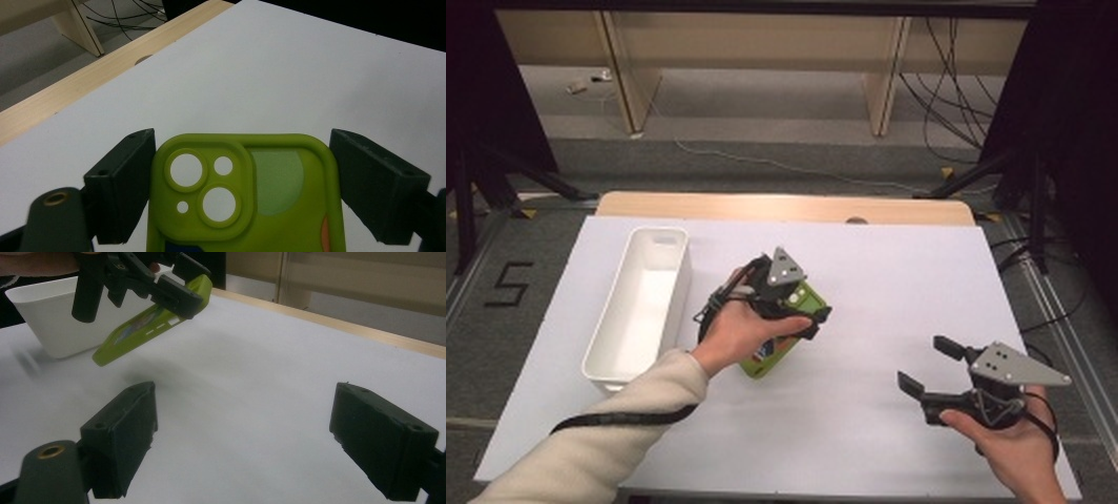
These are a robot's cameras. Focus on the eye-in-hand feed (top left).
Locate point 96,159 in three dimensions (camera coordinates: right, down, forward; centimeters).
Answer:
(-13.2, 3.5, 23.7)

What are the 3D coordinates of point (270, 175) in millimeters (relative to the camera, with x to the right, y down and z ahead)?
(17, 18, 81)

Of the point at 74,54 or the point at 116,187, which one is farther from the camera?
the point at 74,54

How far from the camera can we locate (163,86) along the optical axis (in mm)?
305

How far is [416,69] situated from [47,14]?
5.330ft

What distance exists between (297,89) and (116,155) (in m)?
0.258

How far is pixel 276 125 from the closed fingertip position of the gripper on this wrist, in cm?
15.1

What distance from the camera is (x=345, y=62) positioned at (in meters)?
0.313

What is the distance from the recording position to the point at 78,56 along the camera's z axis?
154.8 centimetres

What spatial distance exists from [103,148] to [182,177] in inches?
3.84

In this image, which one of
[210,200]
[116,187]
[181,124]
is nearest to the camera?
[116,187]

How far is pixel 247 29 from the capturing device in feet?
1.267

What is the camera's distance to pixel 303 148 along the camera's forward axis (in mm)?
84

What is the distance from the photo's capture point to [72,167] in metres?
0.232

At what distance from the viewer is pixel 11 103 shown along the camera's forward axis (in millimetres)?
1290

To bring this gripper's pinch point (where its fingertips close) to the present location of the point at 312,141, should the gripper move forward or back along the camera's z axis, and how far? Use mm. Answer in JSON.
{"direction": "back", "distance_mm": 31}

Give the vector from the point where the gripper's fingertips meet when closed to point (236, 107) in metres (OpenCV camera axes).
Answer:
(0.007, -0.030, 0.162)

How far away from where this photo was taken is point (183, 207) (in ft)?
0.254

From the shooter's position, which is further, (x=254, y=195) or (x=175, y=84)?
(x=175, y=84)

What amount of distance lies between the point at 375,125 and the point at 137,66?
0.320 m

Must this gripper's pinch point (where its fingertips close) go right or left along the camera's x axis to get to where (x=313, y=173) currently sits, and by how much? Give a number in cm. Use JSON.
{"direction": "right", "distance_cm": 2.3}

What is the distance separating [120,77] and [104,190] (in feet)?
0.981

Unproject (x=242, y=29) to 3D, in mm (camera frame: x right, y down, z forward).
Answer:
(33, -164, 386)

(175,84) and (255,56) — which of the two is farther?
(255,56)

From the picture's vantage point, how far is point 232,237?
0.076 metres

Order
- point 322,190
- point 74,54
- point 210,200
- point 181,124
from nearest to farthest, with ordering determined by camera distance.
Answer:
point 322,190 < point 210,200 < point 181,124 < point 74,54
